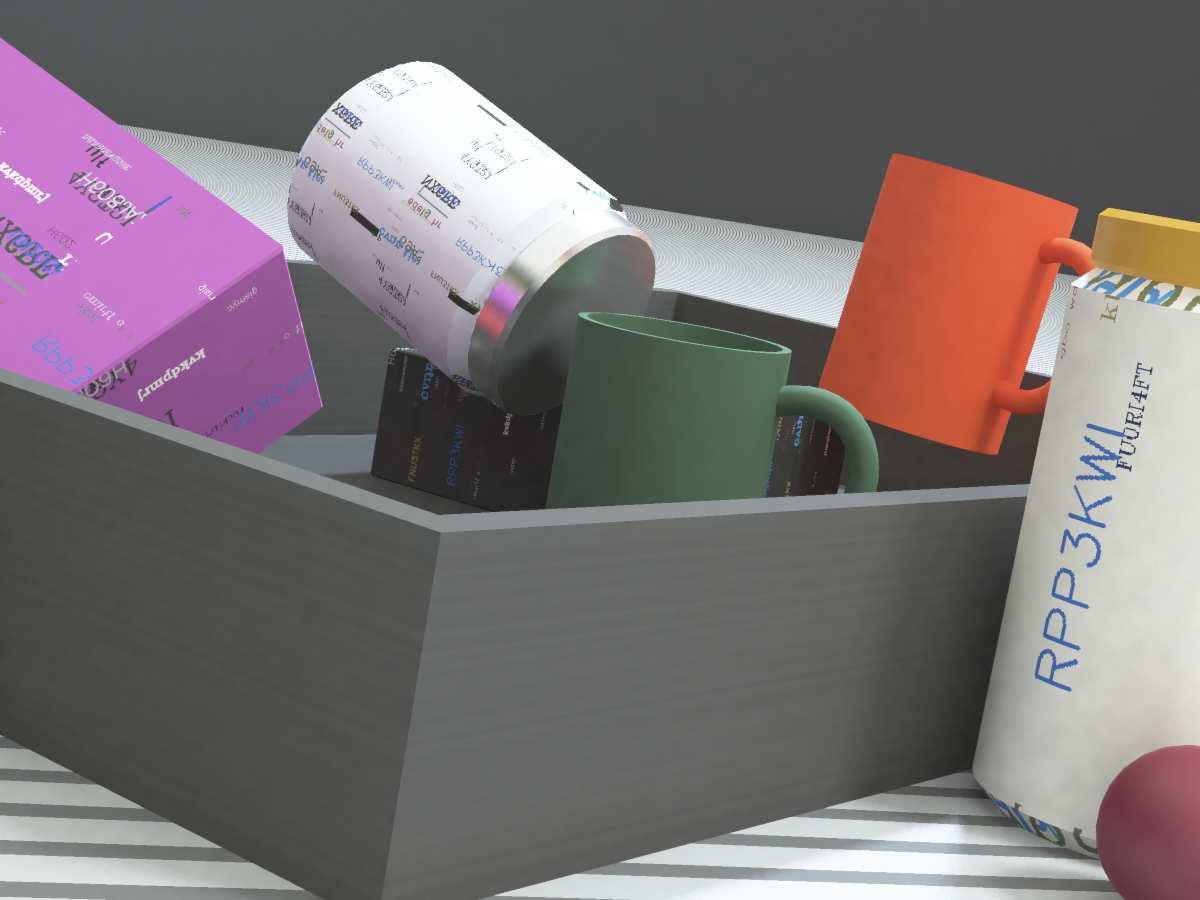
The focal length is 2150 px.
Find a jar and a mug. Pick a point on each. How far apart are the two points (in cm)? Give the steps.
Jar: pixel (464, 232), depth: about 72.8 cm
Mug: pixel (950, 304), depth: about 84.5 cm
Gap in the image plane: about 18.4 cm
Depth gap = 84.5 - 72.8 = 11.7 cm
Distance = sqrt(gap in the image plane^2 + depth gap^2) = sqrt(18.4^2 + 11.7^2) = 21.8 cm
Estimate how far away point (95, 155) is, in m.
0.581
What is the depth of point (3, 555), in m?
0.466
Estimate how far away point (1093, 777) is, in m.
0.508
